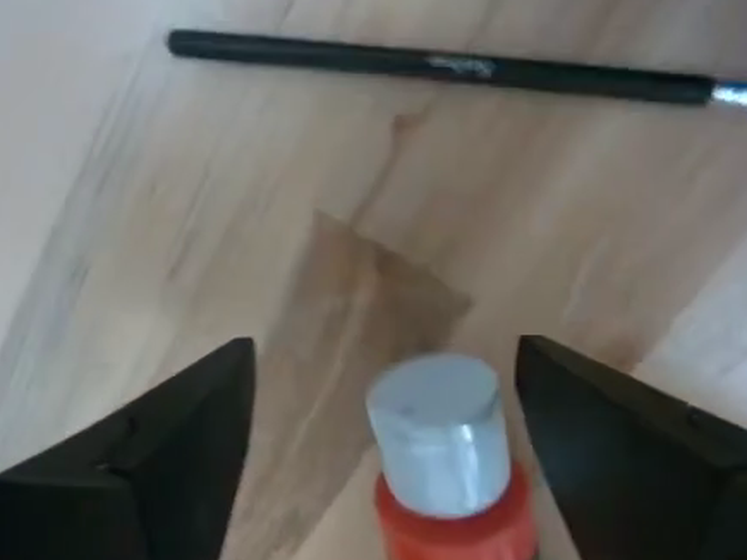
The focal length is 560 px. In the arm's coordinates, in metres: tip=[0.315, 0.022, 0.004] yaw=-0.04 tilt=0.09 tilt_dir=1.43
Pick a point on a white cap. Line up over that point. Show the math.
White cap: pixel (443, 456)
Spot straight below the gripper: (388, 333)
Offset right in the image ≈ 0.009 m
Offset up in the image ≈ -0.015 m
Image right, in the arm's axes = (cos(yaw), sin(yaw)) = (cos(-0.04), sin(-0.04)) = (0.999, -0.040)
Image up, in the arm's axes = (-sin(yaw), cos(yaw)) = (0.040, 0.999)
Move = offset right · image right + offset up · image up = 0.009 · (0.999, -0.040) + (-0.015) · (0.040, 0.999) = (0.008, -0.015) m
Goal = tip + move = (0.315, 0.022) + (0.008, -0.015) = (0.323, 0.007) m
Distance to move = √(0.008² + (-0.015)²) = 0.017 m
Lined up before the move (within 0.02 m)? 0.017 < 0.02, so yes
